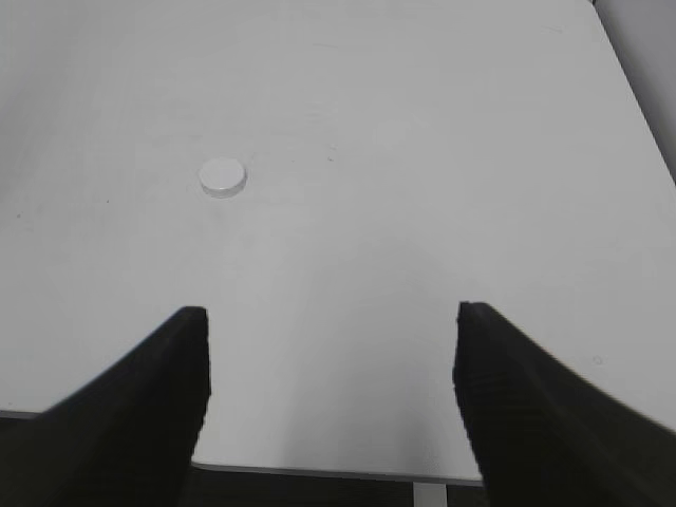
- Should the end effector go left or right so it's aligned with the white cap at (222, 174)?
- It's left for the white cap at (222, 174).
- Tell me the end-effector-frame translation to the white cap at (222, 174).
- Move 9.1 cm left, 6.4 cm down and 32.8 cm forward.
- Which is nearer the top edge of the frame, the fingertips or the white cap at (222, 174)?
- The white cap at (222, 174) is nearer the top of the frame than the fingertips.
